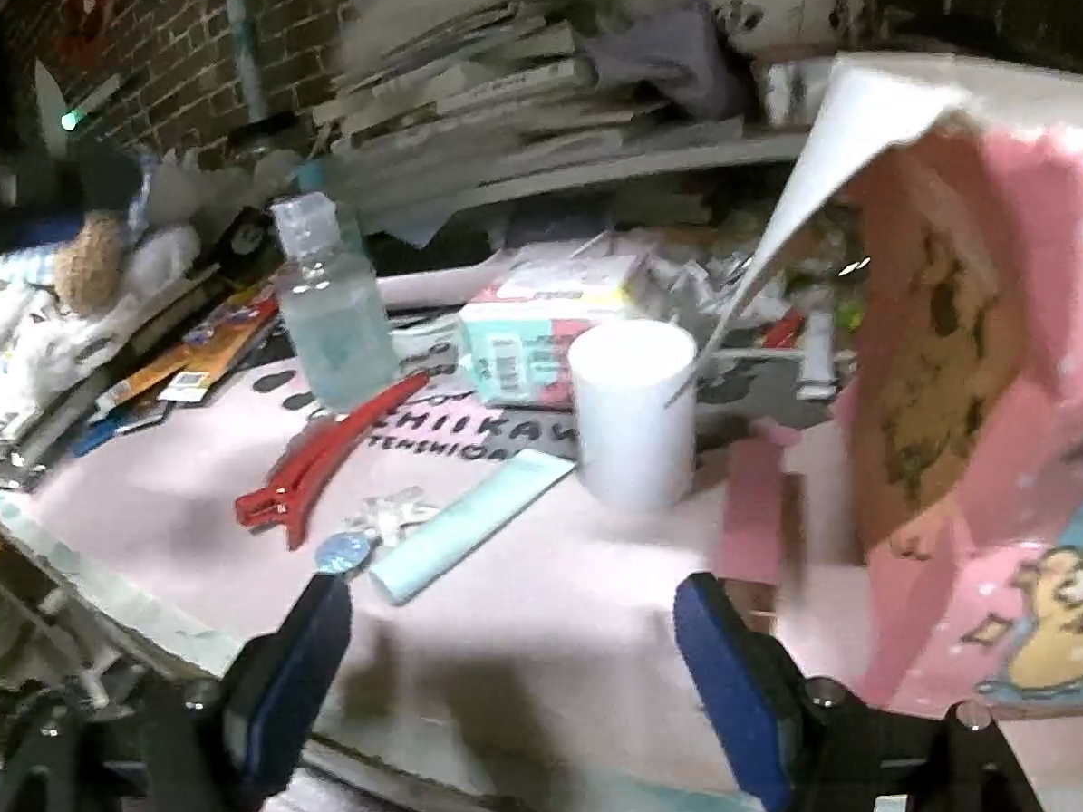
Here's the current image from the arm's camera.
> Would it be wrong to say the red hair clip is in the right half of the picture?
yes
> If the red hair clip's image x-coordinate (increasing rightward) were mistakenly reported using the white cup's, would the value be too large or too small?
too large
